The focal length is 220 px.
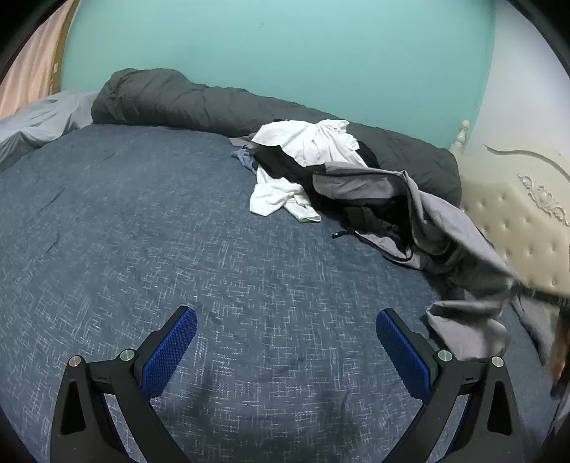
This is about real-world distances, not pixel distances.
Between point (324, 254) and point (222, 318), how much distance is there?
0.194 meters

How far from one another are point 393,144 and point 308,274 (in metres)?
0.832

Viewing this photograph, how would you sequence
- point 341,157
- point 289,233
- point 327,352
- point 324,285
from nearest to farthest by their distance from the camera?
point 327,352 → point 324,285 → point 289,233 → point 341,157

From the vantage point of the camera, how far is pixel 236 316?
0.698 ft

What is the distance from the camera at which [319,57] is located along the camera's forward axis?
74.1 centimetres

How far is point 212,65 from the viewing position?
68.6 cm

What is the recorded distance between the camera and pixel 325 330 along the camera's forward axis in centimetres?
22.9

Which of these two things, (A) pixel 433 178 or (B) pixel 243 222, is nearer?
(B) pixel 243 222

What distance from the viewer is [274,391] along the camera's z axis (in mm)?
160

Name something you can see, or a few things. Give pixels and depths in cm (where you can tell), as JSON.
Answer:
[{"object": "grey garment", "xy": [445, 228], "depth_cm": 29.3}, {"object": "white garment", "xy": [310, 142], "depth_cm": 51.3}, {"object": "pale grey sheet", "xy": [42, 121]}, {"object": "rolled dark grey duvet", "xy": [200, 103], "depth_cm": 65.2}, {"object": "blue bedsheet", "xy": [178, 232], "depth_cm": 28.7}, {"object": "cream tufted headboard", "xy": [516, 220]}]

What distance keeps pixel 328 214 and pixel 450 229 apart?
0.836ft

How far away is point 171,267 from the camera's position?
0.769 ft

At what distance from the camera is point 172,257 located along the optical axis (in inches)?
9.70

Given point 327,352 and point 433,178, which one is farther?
point 433,178

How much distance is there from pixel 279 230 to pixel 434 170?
0.920 m

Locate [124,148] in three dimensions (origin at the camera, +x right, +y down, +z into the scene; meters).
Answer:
(-0.454, -0.258, 0.457)

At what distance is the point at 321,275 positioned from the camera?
11.85 inches

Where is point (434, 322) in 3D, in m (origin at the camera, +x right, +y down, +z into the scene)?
(0.228, 0.126, 0.253)
